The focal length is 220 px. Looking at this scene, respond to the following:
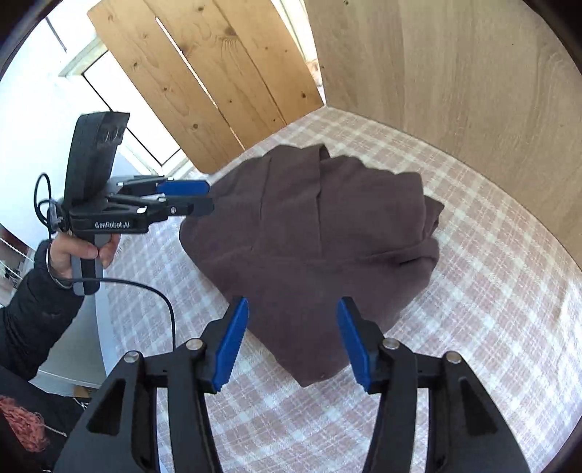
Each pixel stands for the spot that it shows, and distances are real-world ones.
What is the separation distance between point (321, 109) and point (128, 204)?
31.1 centimetres

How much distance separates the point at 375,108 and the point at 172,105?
277 millimetres

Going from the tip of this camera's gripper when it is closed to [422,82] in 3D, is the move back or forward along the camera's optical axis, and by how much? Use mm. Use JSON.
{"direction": "forward", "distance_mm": 33}

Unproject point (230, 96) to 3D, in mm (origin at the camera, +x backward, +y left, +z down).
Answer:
(-262, 89, -210)

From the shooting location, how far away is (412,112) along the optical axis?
0.671 ft

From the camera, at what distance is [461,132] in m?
0.17

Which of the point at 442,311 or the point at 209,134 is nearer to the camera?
the point at 442,311

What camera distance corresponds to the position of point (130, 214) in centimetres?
11.9

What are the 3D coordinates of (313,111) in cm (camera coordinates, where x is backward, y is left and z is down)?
(-31.7, -3.4, -21.4)

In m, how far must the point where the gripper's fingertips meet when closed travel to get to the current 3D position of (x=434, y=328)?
0.11

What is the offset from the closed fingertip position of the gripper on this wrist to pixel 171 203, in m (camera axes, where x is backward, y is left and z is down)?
(-0.014, 0.088, -0.065)

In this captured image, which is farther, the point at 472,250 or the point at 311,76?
the point at 311,76

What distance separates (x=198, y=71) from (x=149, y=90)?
7.2 cm

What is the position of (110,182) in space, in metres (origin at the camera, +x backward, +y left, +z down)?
(-0.143, 0.161, -0.054)

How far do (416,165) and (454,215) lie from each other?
74 millimetres

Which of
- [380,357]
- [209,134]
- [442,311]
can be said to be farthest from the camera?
[209,134]

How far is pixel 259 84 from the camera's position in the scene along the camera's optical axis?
26.7 centimetres

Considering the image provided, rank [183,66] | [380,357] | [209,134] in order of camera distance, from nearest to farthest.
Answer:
[380,357]
[183,66]
[209,134]

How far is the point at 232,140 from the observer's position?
0.30 metres

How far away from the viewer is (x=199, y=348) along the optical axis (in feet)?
0.22

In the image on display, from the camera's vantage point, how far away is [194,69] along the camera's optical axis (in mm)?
214

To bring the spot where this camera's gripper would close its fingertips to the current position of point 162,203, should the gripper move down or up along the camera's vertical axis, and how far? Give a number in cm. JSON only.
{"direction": "up", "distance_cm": 6.4}

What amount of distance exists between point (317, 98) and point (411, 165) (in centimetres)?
20.1

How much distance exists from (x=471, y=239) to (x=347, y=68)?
0.853 ft

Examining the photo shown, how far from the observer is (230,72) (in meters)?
0.24

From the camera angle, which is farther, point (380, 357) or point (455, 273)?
point (455, 273)

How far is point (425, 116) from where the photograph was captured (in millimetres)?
193
